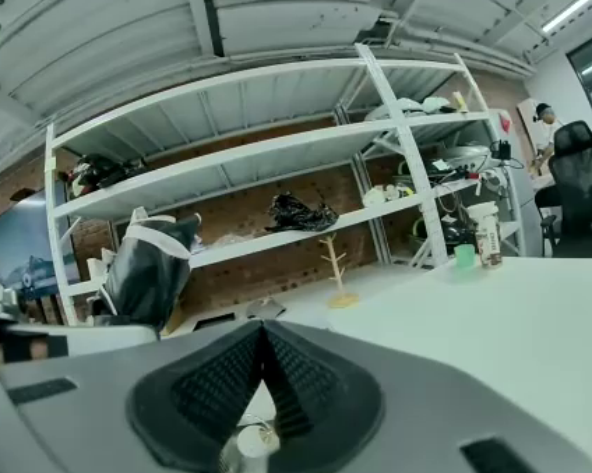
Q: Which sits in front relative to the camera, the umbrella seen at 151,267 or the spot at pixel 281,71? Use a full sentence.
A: Checking the umbrella seen at 151,267 against the spot at pixel 281,71, the one with less depth is the umbrella seen at 151,267.
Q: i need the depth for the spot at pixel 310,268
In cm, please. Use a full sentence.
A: The spot at pixel 310,268 sits 161.6cm from the camera.
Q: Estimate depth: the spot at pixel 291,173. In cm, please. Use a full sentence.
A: Seen from the camera, the spot at pixel 291,173 lies at a depth of 154.2cm.
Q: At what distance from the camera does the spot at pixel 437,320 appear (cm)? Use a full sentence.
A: The estimated depth of the spot at pixel 437,320 from the camera is 43.6cm.
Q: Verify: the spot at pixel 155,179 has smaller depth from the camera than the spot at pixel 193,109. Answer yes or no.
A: Yes
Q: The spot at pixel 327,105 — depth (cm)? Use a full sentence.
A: The spot at pixel 327,105 sits 148.2cm from the camera.
